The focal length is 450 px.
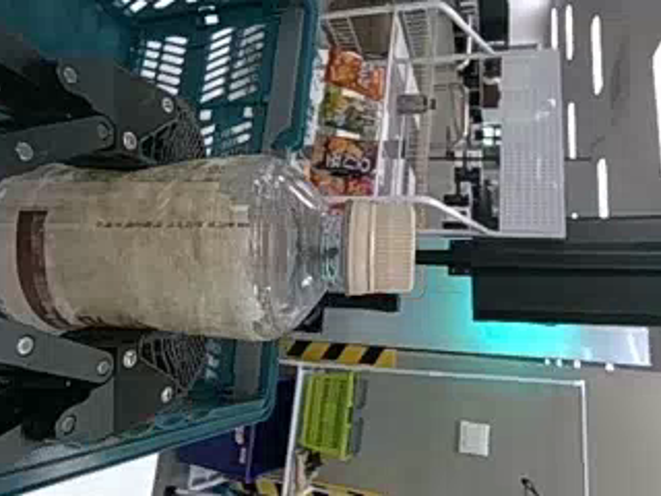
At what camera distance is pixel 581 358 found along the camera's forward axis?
1840mm

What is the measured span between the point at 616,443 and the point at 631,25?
5.091 metres

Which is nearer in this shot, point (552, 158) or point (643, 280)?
point (643, 280)

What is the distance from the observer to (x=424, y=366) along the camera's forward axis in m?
2.053

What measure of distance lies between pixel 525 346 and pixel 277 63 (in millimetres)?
1831

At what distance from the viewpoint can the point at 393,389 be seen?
207.0 centimetres

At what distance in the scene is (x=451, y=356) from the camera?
2021 millimetres

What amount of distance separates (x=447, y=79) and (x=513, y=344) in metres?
6.857

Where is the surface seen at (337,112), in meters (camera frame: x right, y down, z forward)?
(0.029, -0.478, 1.585)

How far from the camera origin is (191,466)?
6.158 feet

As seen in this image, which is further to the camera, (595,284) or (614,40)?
(614,40)

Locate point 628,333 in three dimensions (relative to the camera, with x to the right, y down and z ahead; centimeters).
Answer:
(127.3, 36.6, 180.1)

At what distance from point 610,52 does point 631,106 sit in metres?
1.351

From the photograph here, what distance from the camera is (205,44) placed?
20.55 inches

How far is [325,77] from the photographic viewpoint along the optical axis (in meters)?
1.629

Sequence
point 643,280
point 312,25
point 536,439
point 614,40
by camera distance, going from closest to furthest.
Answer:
point 312,25 < point 643,280 < point 536,439 < point 614,40

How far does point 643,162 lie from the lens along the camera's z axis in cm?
420.1

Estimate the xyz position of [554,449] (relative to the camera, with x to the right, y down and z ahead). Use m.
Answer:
(0.926, 0.833, 1.772)

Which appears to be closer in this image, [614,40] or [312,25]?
[312,25]

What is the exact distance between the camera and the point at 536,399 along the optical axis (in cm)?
184.2

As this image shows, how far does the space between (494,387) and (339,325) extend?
78.7 cm

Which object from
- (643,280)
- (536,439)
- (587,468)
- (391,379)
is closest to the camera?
(643,280)

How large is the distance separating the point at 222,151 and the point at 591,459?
1.940 m
